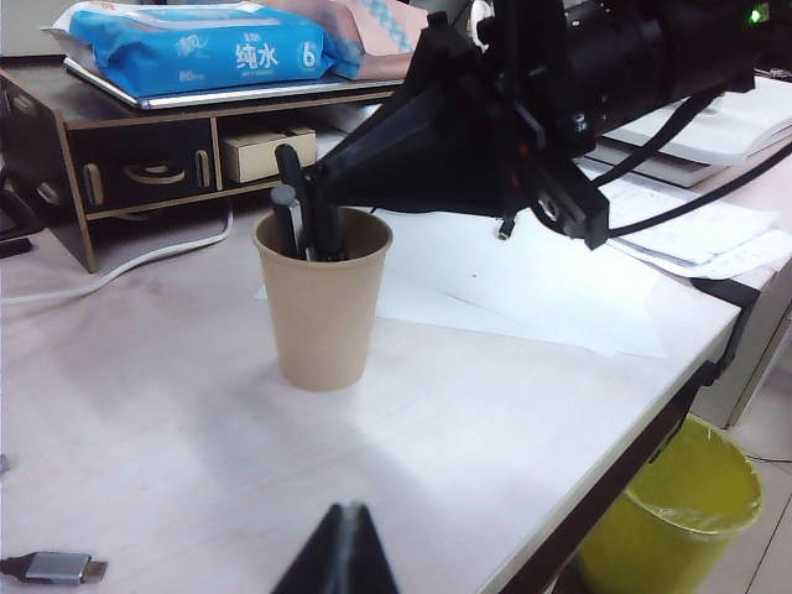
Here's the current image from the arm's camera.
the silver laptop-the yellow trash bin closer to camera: silver laptop
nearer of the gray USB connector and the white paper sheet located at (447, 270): gray USB connector
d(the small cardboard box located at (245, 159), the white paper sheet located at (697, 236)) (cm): 44.6
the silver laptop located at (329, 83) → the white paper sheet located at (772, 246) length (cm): 46.2
